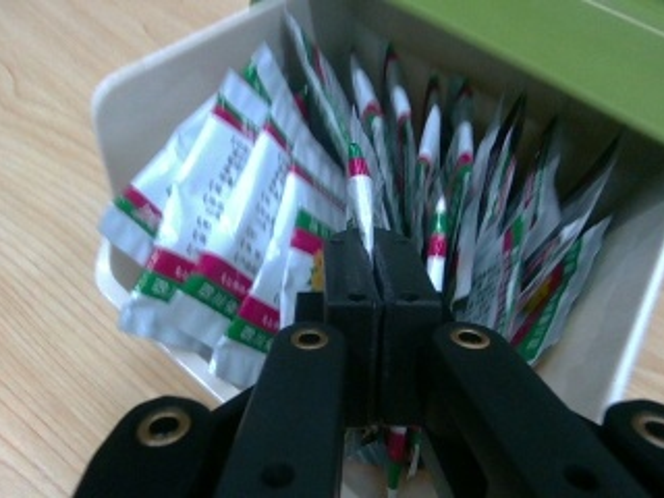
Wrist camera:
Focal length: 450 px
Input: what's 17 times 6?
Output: 17 times 6 is 102.
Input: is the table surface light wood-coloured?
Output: Yes, it has a light wood-grain look.
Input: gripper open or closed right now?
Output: closed, or very nearly
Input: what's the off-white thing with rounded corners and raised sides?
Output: It's an open plastic bin or box.
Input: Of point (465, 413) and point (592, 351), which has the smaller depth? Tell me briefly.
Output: Pretty sure it's point (465, 413).
